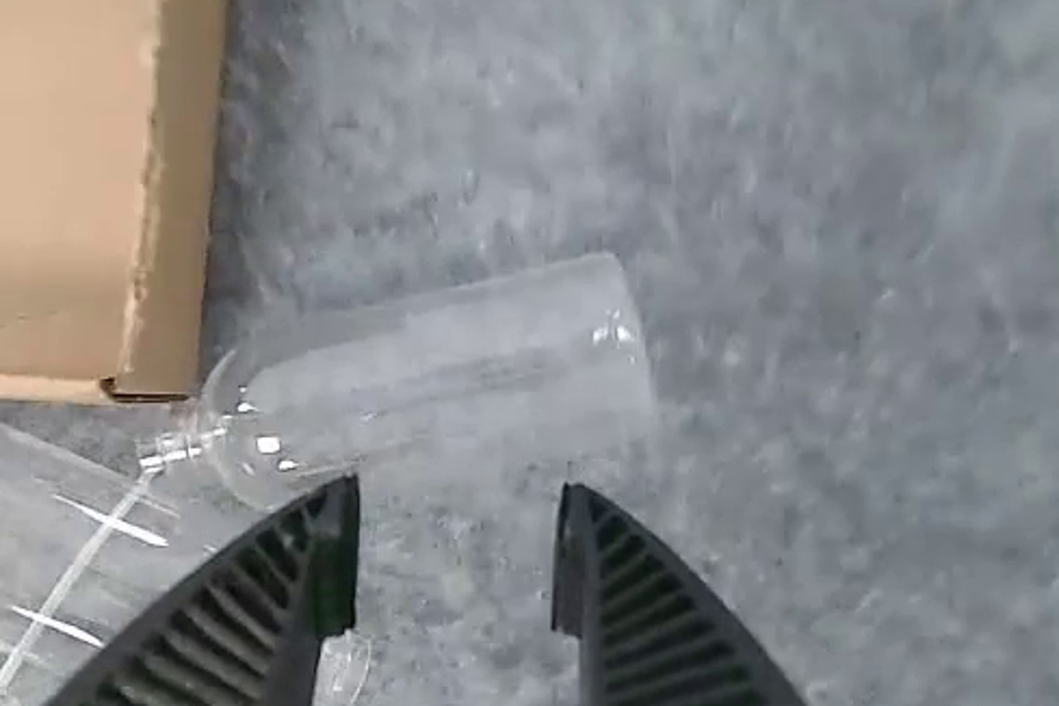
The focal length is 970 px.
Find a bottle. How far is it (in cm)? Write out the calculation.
Location: (520, 367)
Edges: (142, 453), (641, 341)
Size in pixels = √((641 − 142)² + (453 − 341)²) = 511 px
True size ≈ 12.8 cm
Distance from the camera = focal length × true size / size in pixels = 970 × 12.8 / 511 = 24.3 cm
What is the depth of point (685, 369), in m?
0.239
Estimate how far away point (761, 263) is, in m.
0.239
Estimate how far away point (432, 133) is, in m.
0.249
